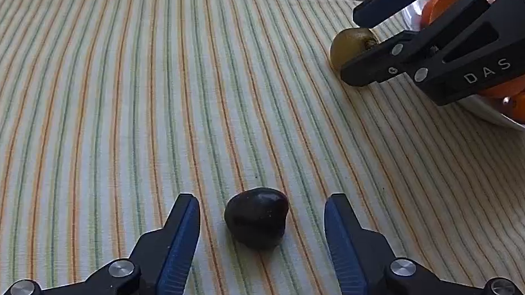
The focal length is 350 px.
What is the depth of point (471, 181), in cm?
17.5
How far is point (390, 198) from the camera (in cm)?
15.8
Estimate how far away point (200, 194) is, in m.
0.14
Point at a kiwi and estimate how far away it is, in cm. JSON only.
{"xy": [346, 44], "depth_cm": 20.1}
